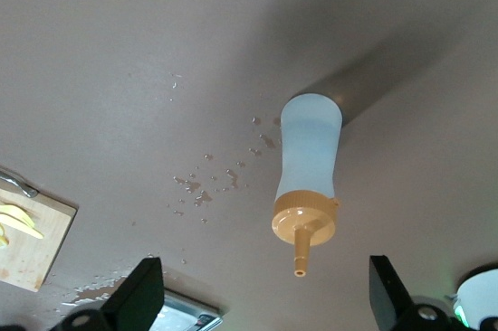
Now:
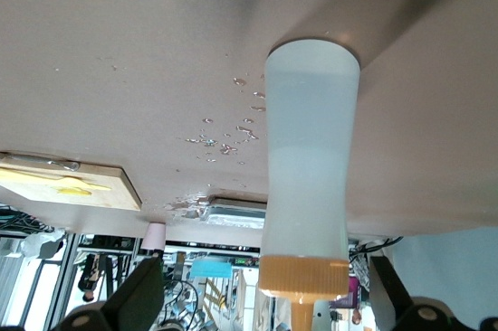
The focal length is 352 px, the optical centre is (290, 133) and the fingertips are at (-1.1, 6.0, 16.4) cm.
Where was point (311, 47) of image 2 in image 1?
[319, 100]
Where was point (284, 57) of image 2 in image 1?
[301, 102]
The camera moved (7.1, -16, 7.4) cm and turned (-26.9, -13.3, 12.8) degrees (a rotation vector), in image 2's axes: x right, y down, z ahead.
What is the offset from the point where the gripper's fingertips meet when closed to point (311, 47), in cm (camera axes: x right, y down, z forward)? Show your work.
Same point in image 1: (319, 100)
Lens distortion: small
Corrected for the turn = (319, 100) rotated by (26.9, 13.3, -12.8) degrees = (387, -114)
Parallax in y = -114 - 47 = -161 px
Pixels from centre = -114 - 133 = -247 px
Depth = (focal length * move down - pixels from centre * move ahead) / parallax = (352 * (-16) - (-247) * 7.4) / (-161) = (-5632 - (-1827.8)) / (-161) = -3804.2 / (-161) = 23.6 cm
Right of the camera = (x - centre x) * depth / focal length = (311 - 290) * 23.6 / 352 = 1.4 cm
Down from the camera = (y - centre y) * depth / focal length = (47 - 133) * 23.6 / 352 = -5.8 cm
Offset = (right, down, depth) - fingertips = (1.4, -5.8, 23.6) - (-1.1, 6.0, 16.4) = (2.5, -11.8, 7.2) cm
Would closing now pinch that exact spot? no
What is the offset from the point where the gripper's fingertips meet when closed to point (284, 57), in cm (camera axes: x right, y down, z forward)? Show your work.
Same point in image 1: (301, 102)
Lens distortion: small
Corrected for the turn = (301, 102) rotated by (26.9, 13.3, -12.8) degrees = (365, -103)
Parallax in y = -103 - 57 = -160 px
Pixels from centre = -103 - 133 = -236 px
Depth = (focal length * move down - pixels from centre * move ahead) / parallax = (352 * (-16) - (-236) * 7.4) / (-160) = (-5632 - (-1746.4)) / (-160) = -3885.6 / (-160) = 24.3 cm
Right of the camera = (x - centre x) * depth / focal length = (284 - 290) * 24.3 / 352 = -0.4 cm
Down from the camera = (y - centre y) * depth / focal length = (57 - 133) * 24.3 / 352 = -5.2 cm
Offset = (right, down, depth) - fingertips = (-0.4, -5.2, 24.3) - (-1.1, 6.0, 16.4) = (0.7, -11.2, 7.9) cm
Would closing now pinch that exact spot? no
